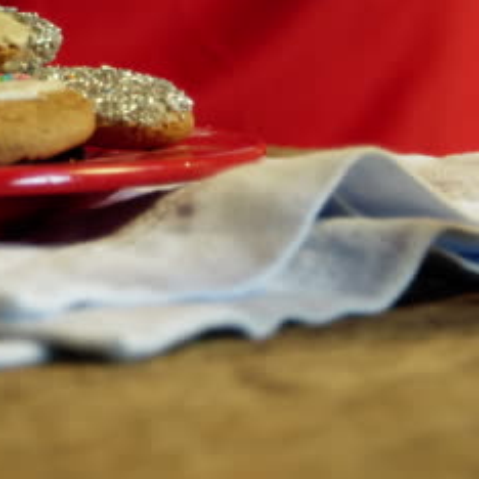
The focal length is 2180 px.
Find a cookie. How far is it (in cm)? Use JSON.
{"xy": [129, 105], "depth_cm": 69.2}
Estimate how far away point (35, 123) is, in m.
0.64
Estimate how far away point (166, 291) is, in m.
0.58
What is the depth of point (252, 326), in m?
0.57
